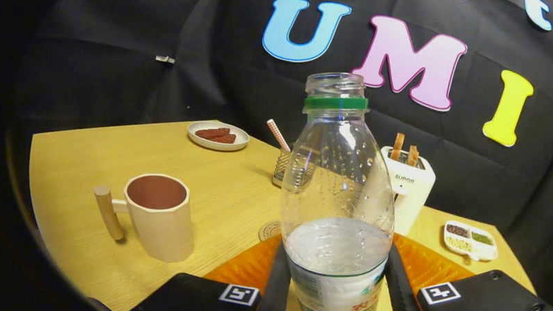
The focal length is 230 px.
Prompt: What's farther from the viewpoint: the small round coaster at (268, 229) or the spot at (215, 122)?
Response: the spot at (215, 122)

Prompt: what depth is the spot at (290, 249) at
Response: approximately 10.6 cm

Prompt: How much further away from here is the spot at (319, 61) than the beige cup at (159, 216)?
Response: approximately 47.6 cm

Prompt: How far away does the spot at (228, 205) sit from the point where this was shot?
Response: approximately 39.2 cm

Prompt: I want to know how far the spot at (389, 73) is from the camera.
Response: approximately 59.0 cm

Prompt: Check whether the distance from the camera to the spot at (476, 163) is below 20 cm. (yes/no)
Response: no

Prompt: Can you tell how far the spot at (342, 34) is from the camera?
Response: approximately 63.5 cm

